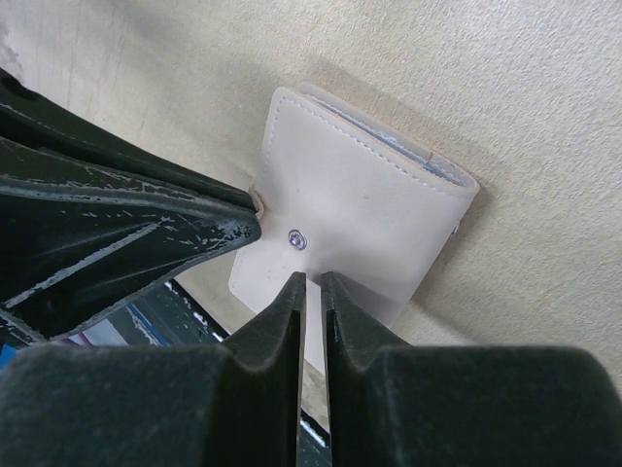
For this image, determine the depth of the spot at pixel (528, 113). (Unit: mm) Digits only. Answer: 106
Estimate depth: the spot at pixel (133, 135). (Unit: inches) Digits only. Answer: 9.2
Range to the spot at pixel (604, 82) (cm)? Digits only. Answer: 9.4
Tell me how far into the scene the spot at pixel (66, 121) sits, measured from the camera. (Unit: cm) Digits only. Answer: 11.1
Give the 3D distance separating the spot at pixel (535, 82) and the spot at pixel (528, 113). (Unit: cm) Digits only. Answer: 0.8
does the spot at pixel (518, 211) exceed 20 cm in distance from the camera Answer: No.
